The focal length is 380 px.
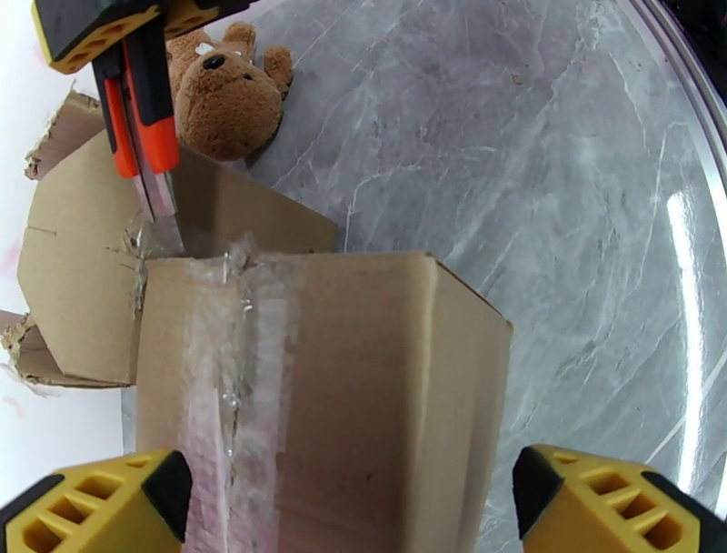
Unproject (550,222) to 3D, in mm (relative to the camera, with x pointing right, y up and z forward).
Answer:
(127, 41, 223)

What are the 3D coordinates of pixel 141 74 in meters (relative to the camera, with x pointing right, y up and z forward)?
(-0.071, 0.070, 0.095)

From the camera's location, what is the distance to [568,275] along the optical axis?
211mm

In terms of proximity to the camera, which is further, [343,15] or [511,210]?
[343,15]

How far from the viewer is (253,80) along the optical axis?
326mm

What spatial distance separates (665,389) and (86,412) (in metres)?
0.65

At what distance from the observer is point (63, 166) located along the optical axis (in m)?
0.13

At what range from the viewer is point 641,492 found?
0.178ft

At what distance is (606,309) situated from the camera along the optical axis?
0.20 m

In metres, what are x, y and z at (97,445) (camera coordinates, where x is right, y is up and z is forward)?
(-0.383, -0.237, 0.425)

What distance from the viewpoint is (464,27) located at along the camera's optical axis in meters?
0.28

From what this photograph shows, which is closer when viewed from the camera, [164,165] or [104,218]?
[164,165]

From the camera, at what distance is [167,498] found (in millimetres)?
74

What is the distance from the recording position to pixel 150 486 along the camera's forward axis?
2.68 inches

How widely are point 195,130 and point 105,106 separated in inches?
9.47

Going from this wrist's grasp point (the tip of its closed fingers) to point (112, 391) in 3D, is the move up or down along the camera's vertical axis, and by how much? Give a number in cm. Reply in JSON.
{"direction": "down", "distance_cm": 11.1}

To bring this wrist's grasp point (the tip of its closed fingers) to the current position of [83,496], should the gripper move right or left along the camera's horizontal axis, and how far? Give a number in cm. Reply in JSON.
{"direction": "left", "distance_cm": 6.1}

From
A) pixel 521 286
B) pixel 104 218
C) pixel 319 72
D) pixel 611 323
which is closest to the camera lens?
pixel 104 218

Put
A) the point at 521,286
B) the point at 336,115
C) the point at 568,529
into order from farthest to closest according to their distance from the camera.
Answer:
the point at 336,115 → the point at 521,286 → the point at 568,529

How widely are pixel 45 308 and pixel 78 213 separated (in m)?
0.05

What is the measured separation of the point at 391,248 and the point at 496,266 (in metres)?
0.08

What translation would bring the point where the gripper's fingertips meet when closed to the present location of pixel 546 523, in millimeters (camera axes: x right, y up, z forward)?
(44, -10, -21)

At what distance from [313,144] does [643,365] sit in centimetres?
32.9

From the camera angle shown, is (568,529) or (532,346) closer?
(568,529)

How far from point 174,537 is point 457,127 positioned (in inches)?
11.72

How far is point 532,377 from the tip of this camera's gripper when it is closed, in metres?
0.16

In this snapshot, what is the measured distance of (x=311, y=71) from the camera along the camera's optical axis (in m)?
0.37
